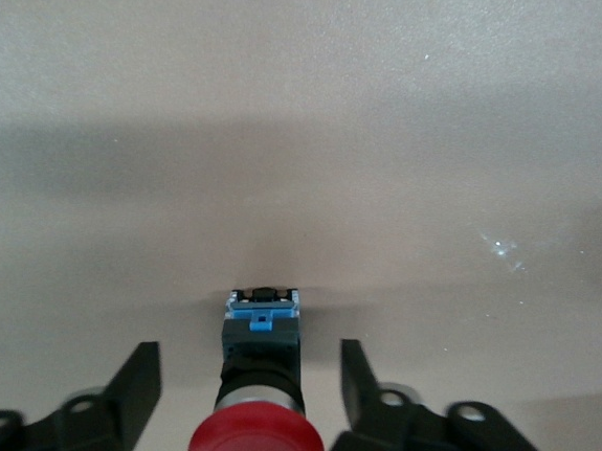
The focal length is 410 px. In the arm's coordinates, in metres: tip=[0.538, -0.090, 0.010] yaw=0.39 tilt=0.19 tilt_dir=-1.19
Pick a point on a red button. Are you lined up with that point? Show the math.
Red button: at (260, 367)
Where the gripper would land: (253, 328)
Gap right in the image ≈ 0.005 m
Gap up in the image ≈ 0.011 m (as if seen from straight overhead; perspective puts the point's pixel below the landing spot)
Image right, in the arm's axes = (cos(yaw), sin(yaw)) = (cos(0.39), sin(0.39)) = (0.925, 0.380)
Image up, in the arm's axes = (-sin(yaw), cos(yaw)) = (-0.380, 0.925)
Move = gap right * image right + gap up * image up = 0.005 * (0.925, 0.380) + 0.011 * (-0.380, 0.925) = (0.000, 0.012) m
Target = tip + move = (0.538, -0.090) + (0.000, 0.012) = (0.538, -0.078) m
Distance to move = sqrt(0.000^2 + 0.012^2) = 0.012 m
Lined up (within 0.02 m)? 0.012 < 0.02, so yes
